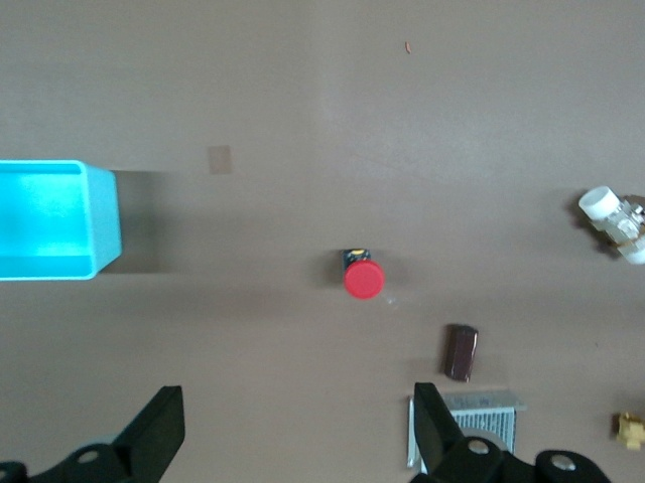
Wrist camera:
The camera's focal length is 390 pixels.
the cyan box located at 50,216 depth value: 0.415 m
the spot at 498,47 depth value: 0.411 m
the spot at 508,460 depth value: 0.101 m
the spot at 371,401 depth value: 0.474 m
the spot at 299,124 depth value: 0.413 m
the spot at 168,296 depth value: 0.437 m
